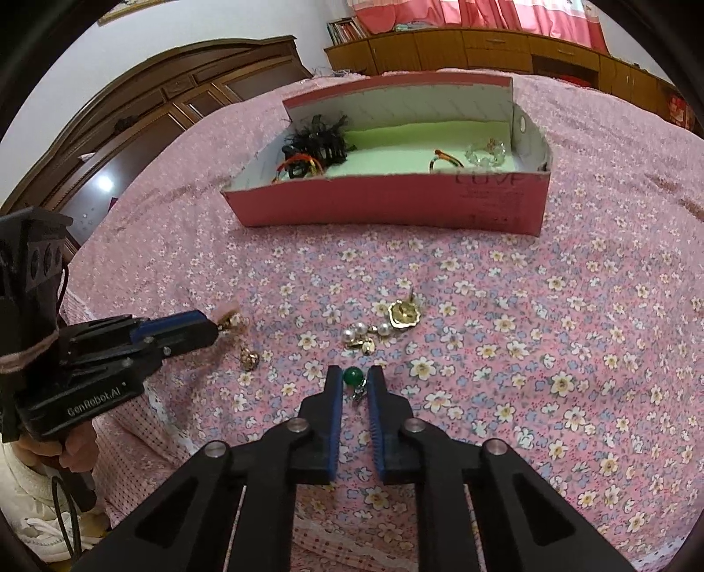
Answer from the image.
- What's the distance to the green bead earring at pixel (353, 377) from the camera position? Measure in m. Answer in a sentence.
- From where the picture was taken, the green bead earring at pixel (353, 377) is about 0.125 m away.
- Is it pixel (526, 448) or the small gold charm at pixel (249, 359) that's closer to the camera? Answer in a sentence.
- Of pixel (526, 448) and the small gold charm at pixel (249, 359), the camera is closer to pixel (526, 448).
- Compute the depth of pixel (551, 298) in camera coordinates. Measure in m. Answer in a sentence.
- From the viewpoint of this photo, pixel (551, 298) is 0.121 m away.
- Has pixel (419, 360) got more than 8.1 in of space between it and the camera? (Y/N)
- N
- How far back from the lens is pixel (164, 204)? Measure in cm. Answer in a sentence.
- From the lens, pixel (164, 204) is about 41.3 cm away.
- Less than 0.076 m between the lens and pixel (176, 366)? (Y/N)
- N
